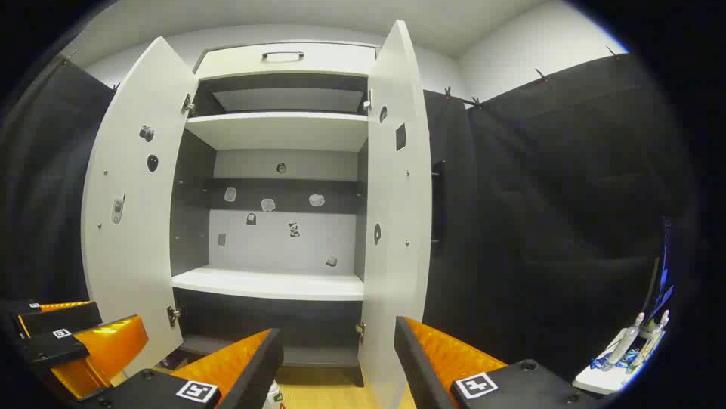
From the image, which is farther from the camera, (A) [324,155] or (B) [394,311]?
(A) [324,155]

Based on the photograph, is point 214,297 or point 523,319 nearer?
point 214,297

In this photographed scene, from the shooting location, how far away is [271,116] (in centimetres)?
52.9

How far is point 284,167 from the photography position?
2.567 ft

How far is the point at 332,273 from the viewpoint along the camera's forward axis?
2.540 feet

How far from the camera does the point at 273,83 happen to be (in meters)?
0.570

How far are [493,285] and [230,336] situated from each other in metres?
1.223

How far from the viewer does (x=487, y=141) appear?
1.205 metres

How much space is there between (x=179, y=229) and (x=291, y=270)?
1.308 ft

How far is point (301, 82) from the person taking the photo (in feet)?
1.921

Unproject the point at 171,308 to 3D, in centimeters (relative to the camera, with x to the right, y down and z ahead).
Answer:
(-41.6, 25.4, 35.4)

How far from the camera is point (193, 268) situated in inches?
21.01

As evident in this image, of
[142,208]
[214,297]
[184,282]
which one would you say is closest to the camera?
[142,208]

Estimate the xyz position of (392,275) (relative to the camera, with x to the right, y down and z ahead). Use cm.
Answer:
(4.6, 12.0, 34.7)

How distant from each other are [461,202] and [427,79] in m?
1.289

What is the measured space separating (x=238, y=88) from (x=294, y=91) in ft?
0.567

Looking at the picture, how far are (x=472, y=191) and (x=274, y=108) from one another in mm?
1036

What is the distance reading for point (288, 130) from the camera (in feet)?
2.049

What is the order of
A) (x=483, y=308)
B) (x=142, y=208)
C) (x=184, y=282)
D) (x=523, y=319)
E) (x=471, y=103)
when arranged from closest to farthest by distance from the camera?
1. (x=142, y=208)
2. (x=184, y=282)
3. (x=523, y=319)
4. (x=483, y=308)
5. (x=471, y=103)

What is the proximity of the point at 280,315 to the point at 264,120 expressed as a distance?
0.706 meters

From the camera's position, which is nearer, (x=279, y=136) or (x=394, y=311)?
(x=394, y=311)

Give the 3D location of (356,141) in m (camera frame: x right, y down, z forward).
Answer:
(-0.015, -0.223, 0.733)

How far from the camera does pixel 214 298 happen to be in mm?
653
